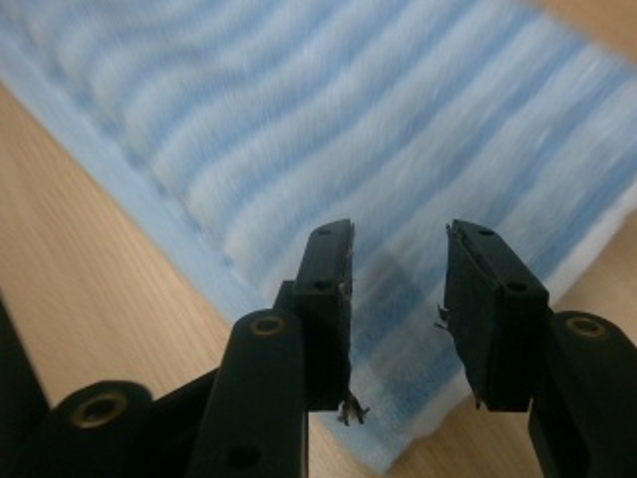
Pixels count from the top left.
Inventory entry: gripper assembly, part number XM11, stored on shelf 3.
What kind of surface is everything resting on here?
It is a light brown surface with a wood-grain look.
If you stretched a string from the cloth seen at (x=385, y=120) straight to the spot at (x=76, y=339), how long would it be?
Roughly 13.2 cm in a straight line.
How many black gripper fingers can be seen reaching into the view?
Two
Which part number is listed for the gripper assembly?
XM11
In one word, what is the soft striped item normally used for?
Drying
